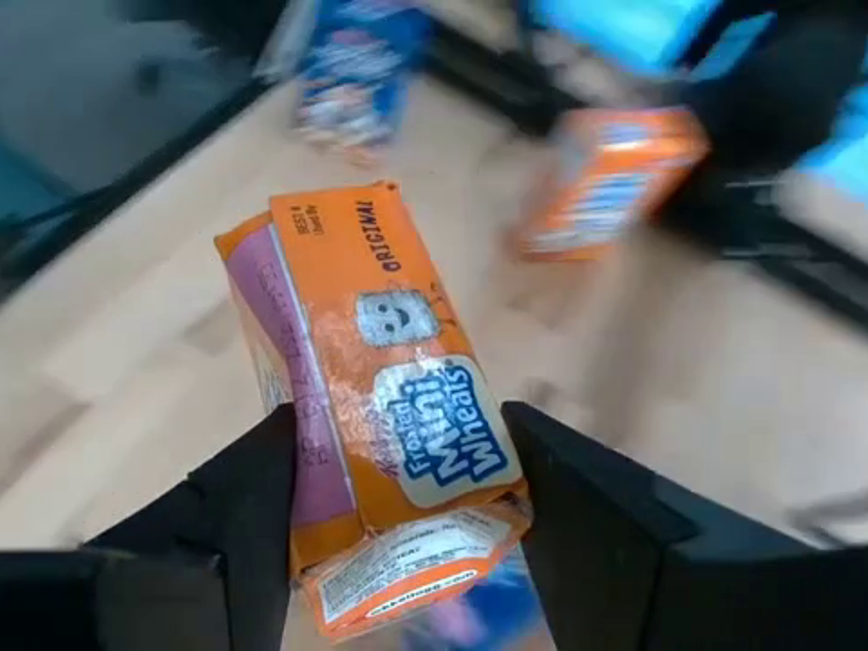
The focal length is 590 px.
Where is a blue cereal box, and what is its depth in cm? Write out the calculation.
Location: (369, 37)
Edges: (306, 56), (406, 88)
Apparent span = sqrt((406 - 306)^2 + (88 - 56)^2) = 105 px
Real span: about 7.6 cm
Distance = focal length * real span / apparent span = 590 * 7.6 / 105 = 42.7 cm
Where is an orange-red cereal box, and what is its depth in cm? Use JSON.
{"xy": [630, 152], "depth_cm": 37.5}
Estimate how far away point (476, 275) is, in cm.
45.7
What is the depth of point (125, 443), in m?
0.350
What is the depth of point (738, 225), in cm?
49.5
